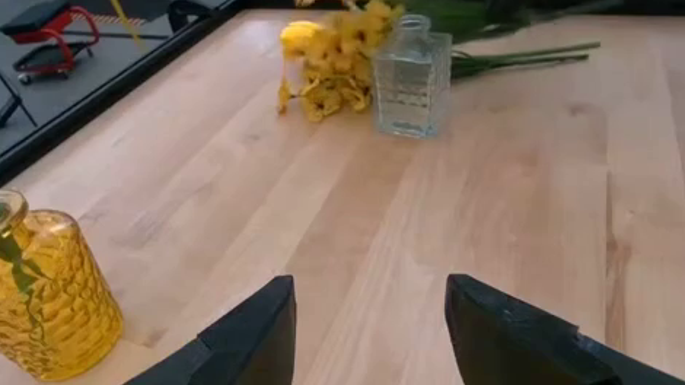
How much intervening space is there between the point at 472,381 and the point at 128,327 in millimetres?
254

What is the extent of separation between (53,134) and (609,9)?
2.072 ft

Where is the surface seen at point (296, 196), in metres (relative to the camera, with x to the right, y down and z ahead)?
(-0.036, 0.003, 0.367)

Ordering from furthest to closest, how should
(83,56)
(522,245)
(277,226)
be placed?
(83,56), (277,226), (522,245)

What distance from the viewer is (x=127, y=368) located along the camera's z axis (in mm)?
260

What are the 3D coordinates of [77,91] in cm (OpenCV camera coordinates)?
(-154.0, -58.7, 271.1)

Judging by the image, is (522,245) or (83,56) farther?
(83,56)

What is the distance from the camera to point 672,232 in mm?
297

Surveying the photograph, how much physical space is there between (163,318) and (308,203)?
0.434ft

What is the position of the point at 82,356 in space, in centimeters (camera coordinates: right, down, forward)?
(-14.9, 9.3, 25.7)

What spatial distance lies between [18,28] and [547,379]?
358.8cm

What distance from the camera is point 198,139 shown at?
452 millimetres

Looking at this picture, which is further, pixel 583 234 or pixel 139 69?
pixel 139 69

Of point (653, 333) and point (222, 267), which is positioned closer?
point (653, 333)

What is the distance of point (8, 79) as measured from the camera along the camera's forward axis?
9.596 feet

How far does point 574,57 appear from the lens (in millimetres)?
496

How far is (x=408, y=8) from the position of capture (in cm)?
39.6

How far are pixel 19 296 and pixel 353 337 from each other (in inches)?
6.76

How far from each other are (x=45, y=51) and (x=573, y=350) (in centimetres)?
355.9

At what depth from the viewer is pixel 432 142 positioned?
0.404 metres

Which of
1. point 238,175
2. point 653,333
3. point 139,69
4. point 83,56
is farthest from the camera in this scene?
point 83,56

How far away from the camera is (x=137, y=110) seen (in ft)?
1.688

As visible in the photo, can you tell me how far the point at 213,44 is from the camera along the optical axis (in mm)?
637
